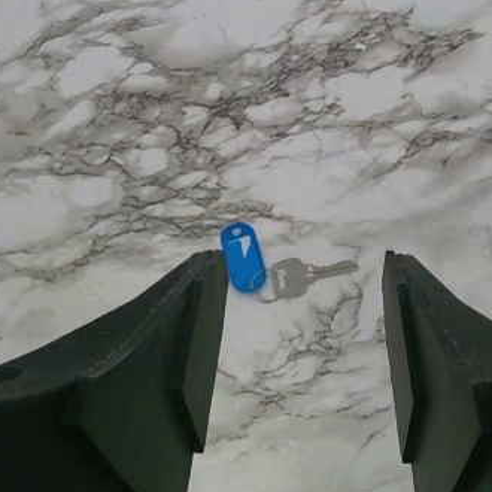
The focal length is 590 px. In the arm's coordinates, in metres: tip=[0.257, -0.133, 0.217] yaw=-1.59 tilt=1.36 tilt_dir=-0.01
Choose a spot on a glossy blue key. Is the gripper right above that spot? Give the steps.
Glossy blue key: at (240, 242)
Where the gripper would land: (334, 396)
Error right in the picture ≈ -0.059 m
Error up in the picture ≈ 0.093 m
Picture right, in the arm's axes = (cos(yaw), sin(yaw)) = (cos(-1.59), sin(-1.59)) = (-0.019, -1.000)
Picture up, in the arm's axes = (-sin(yaw), cos(yaw)) = (1.000, -0.019)
Move = error right × picture right + error up × picture up = -0.059 × (-0.019, -1.000) + 0.093 × (1.000, -0.019) = (0.094, 0.057) m
Goal = tip + move = (0.257, -0.133) + (0.094, 0.057) = (0.351, -0.076) m
Length of the move = √(0.094² + 0.057²) = 0.110 m
Lined up (within 0.02 m)? 0.110 ≥ 0.02, so no
